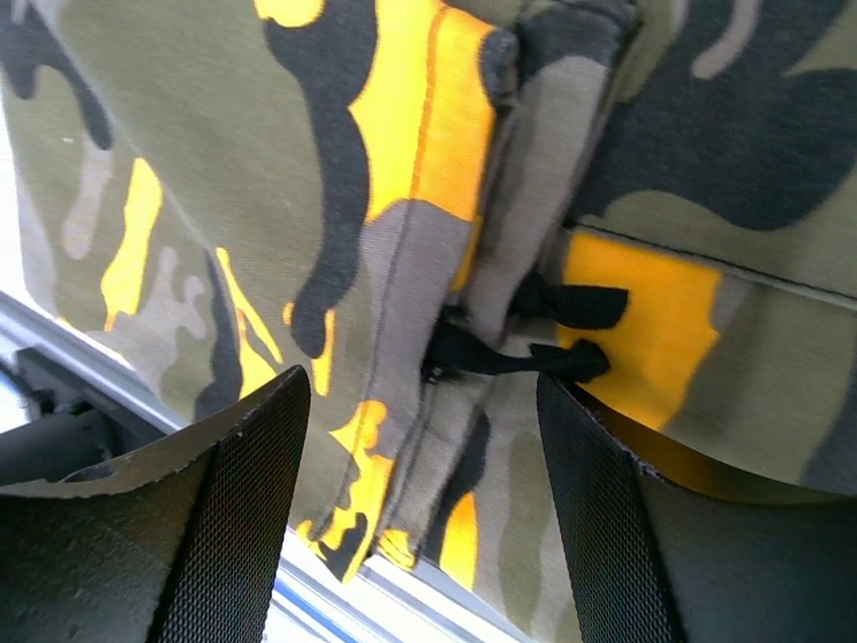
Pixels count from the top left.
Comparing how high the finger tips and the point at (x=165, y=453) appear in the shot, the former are higher.
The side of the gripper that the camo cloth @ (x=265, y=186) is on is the left.
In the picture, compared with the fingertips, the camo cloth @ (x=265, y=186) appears higher.
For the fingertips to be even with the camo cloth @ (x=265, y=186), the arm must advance 55 mm.
